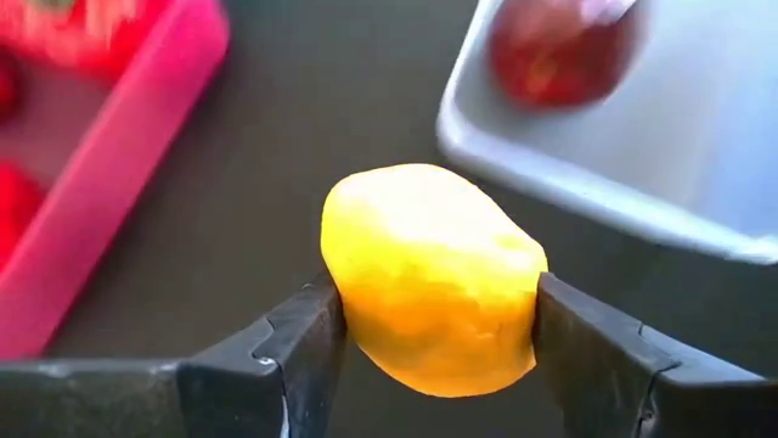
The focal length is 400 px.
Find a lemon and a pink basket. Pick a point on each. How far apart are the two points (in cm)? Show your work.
Lemon: pixel (435, 265), depth ≈ 8.7 cm
Pink basket: pixel (101, 177), depth ≈ 19.2 cm
Offset across the image ≈ 15.7 cm
Depth offset = 19.2 − 8.7 = 10.5 cm
Total distance = √(offset across the image² + depth offset²) = √(15.7² + 10.5²) = 18.9 cm
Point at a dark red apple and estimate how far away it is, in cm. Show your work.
Pixel: (563, 41)
Edge pixels: (489, 53), (635, 53)
Size in pixels = 635 − 489 = 146 px
Actual size ≈ 6.3 cm
Depth = focal length × actual size / size in pixels = 400 × 6.3 / 146 = 17.3 cm
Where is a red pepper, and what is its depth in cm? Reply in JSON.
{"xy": [85, 34], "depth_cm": 17.1}
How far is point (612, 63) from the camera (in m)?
0.169
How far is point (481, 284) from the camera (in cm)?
8.8
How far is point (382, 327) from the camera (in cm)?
9.1
